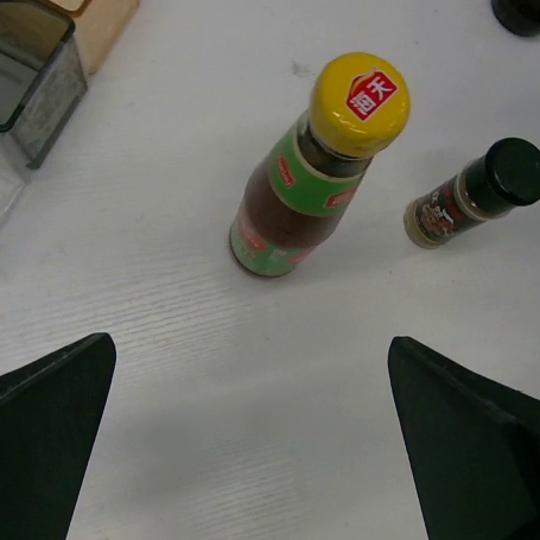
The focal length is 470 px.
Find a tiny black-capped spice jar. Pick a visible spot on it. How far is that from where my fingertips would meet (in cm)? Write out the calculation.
Where the fingertips would meet: at (250, 345), depth ≈ 14.9 cm
Tiny black-capped spice jar: at (508, 178), depth ≈ 25.5 cm
Forward = object depth - fingertip depth = 25.5 - 14.9 = 10.6 cm
Right of the fingertips ≈ 13.9 cm
Down from the fingertips ≈ -8.0 cm
Total distance = sqrt(forward^2 + right^2 + down^2) = sqrt(10.6^2 + 13.9^2 + (-8.0)^2) = 19.2 cm
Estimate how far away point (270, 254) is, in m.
0.27
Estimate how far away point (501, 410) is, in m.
0.09
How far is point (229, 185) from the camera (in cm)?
33.2
